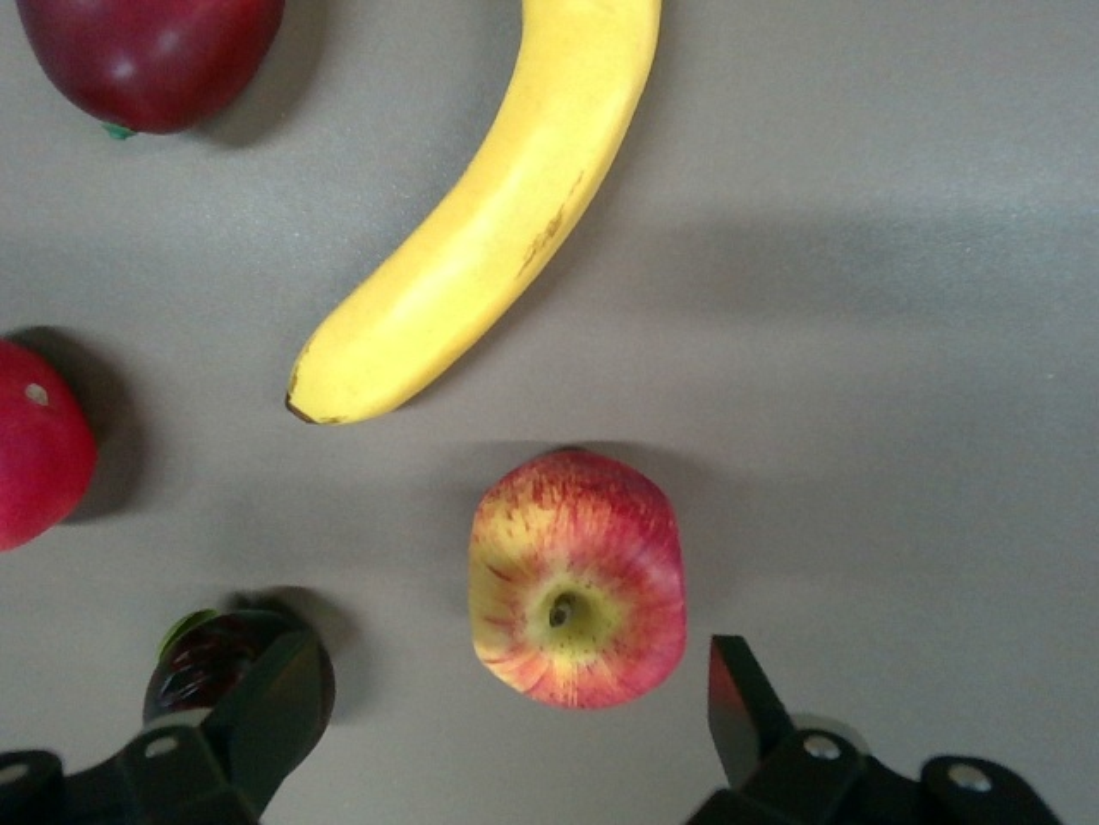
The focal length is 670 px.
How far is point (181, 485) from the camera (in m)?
0.249
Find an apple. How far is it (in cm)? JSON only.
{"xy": [574, 576], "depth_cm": 17.9}
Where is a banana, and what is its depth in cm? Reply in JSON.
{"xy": [498, 207], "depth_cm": 18.0}
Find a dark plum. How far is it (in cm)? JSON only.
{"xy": [205, 659], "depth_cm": 21.8}
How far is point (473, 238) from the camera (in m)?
0.182
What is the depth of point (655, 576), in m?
0.177
